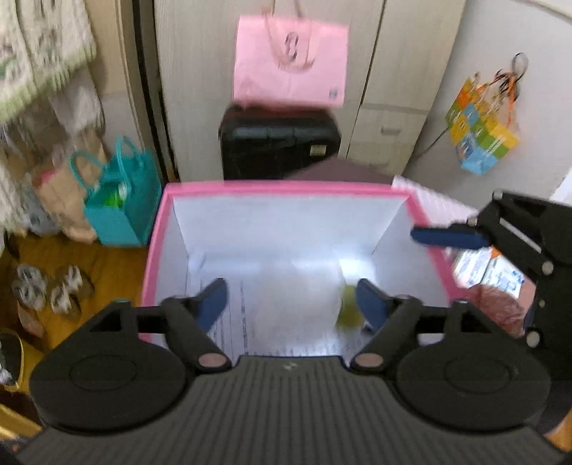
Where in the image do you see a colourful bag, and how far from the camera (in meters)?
(483, 132), 0.578 meters

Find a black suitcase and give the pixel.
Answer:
(279, 143)

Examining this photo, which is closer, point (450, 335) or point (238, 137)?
point (450, 335)

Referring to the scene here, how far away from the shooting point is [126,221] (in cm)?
69.1

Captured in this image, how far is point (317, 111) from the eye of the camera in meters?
0.765

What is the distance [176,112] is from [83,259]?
74.6 cm

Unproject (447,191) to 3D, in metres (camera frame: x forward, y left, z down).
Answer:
(0.933, -0.638, -0.117)

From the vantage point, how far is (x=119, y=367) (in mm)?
49

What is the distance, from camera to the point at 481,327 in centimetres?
6.7

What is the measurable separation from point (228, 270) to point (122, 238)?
2.251 feet

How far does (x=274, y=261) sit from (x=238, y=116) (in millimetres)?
570

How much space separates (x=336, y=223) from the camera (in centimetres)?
23.2

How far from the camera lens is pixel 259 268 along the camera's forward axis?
0.873 ft

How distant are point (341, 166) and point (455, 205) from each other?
0.207 metres

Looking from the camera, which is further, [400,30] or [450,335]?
[400,30]

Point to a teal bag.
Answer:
(120, 200)

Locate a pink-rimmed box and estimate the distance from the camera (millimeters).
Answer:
[229, 187], 192 millimeters

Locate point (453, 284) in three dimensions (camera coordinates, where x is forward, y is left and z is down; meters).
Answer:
(0.164, -0.120, 0.047)

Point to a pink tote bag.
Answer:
(291, 63)

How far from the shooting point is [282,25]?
58.6 centimetres

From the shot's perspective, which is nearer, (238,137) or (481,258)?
(481,258)

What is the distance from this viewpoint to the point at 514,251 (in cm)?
10.5
